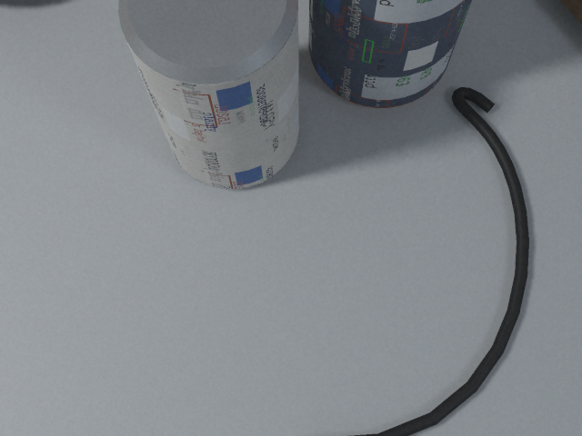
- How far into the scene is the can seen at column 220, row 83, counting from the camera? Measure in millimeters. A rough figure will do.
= 281
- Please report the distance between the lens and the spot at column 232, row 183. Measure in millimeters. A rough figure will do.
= 380
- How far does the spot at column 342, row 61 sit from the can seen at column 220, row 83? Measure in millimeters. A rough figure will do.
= 104
